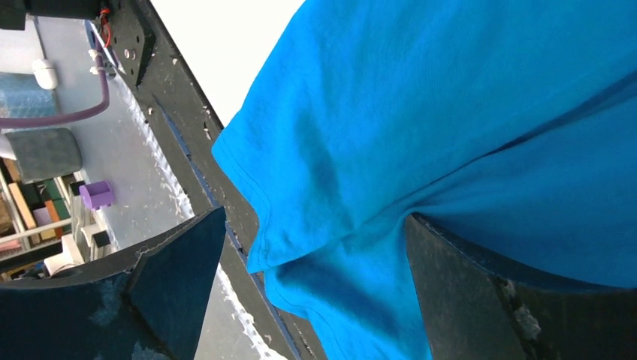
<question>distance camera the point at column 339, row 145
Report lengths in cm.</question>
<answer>I'd estimate 15.7 centimeters.</answer>
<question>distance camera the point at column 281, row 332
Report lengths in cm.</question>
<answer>I'd estimate 26.4 centimeters.</answer>
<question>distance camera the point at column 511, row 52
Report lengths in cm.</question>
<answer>I'd estimate 10.7 centimeters.</answer>
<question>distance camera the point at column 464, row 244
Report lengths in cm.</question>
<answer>I'd estimate 10.1 centimeters.</answer>
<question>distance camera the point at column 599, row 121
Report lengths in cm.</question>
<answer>I'd estimate 9.7 centimeters.</answer>
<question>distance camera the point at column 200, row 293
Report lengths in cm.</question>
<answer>I'd estimate 12.0 centimeters.</answer>
